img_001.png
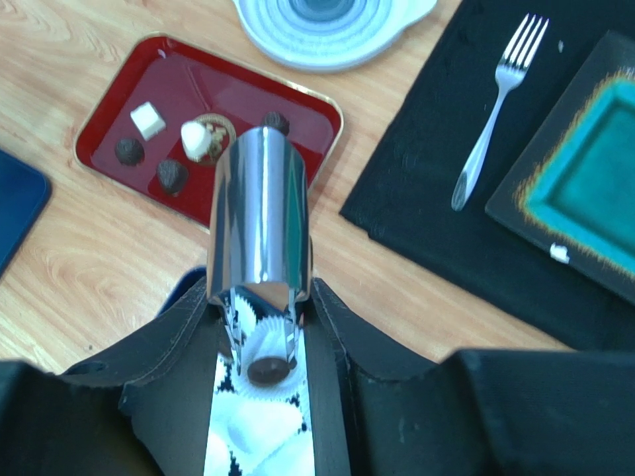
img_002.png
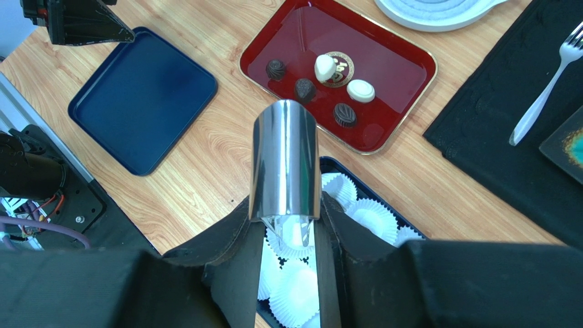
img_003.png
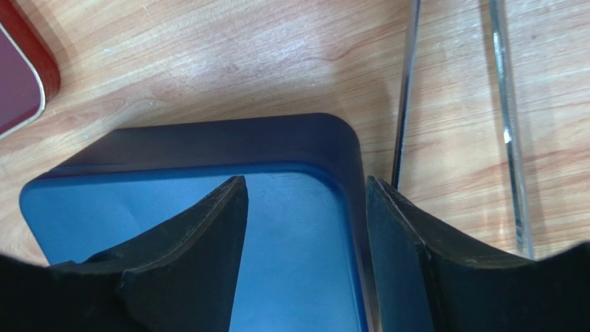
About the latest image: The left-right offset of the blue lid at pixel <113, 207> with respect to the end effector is 100 mm to the left.
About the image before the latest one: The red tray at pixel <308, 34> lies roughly 353 mm from the fingertips.
